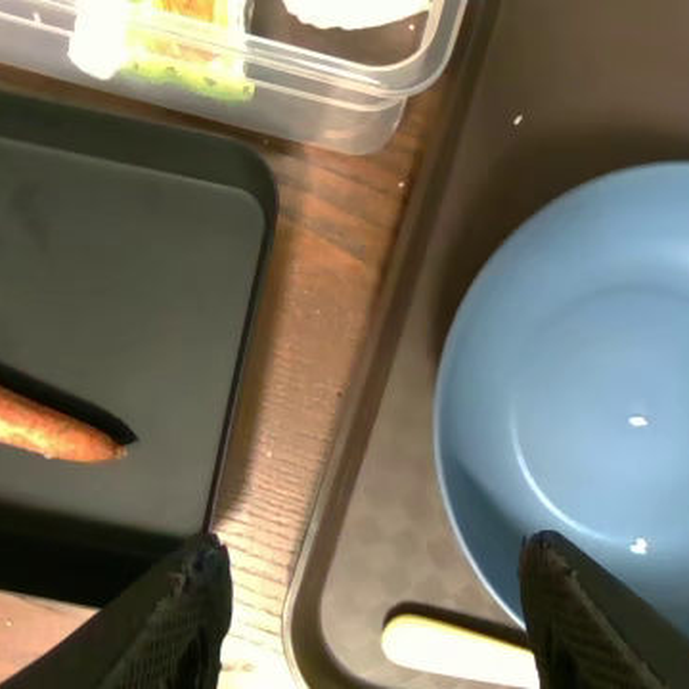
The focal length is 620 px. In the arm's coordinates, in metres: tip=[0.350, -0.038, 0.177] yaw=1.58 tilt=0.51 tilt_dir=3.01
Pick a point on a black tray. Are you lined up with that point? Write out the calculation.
Black tray: at (52, 226)
Going straight down, the gripper lands at: (335, 440)
Gap right in the image ≈ -0.127 m
Gap up in the image ≈ 0.094 m
Image right, in the arm's axes = (cos(yaw), sin(yaw)) = (cos(1.58), sin(1.58)) = (-0.009, 1.000)
Image up, in the arm's axes = (-sin(yaw), cos(yaw)) = (-1.000, -0.009)
Move = gap right · image right + gap up · image up = -0.127 · (-0.009, 1.000) + 0.094 · (-1.000, -0.009) = (-0.093, -0.128) m
Goal = tip + move = (0.350, -0.038) + (-0.093, -0.128) = (0.257, -0.166) m
Distance to move = √((-0.093)² + (-0.128)²) = 0.158 m
Lined up (within 0.02 m)? 0.158 ≥ 0.02, so no
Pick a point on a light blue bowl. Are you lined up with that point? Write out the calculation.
Light blue bowl: at (686, 356)
Going straight down, the gripper lands at: (335, 440)
Gap right in the image ≈ 0.159 m
Gap up in the image ≈ 0.040 m
Image right, in the arm's axes = (cos(yaw), sin(yaw)) = (cos(1.58), sin(1.58)) = (-0.009, 1.000)
Image up, in the arm's axes = (-sin(yaw), cos(yaw)) = (-1.000, -0.009)
Move = gap right · image right + gap up · image up = 0.159 · (-0.009, 1.000) + 0.040 · (-1.000, -0.009) = (-0.041, 0.159) m
Goal = tip + move = (0.350, -0.038) + (-0.041, 0.159) = (0.309, 0.121) m
Distance to move = √((-0.041)² + 0.159²) = 0.164 m
Lined up (within 0.02 m)? 0.164 ≥ 0.02, so no
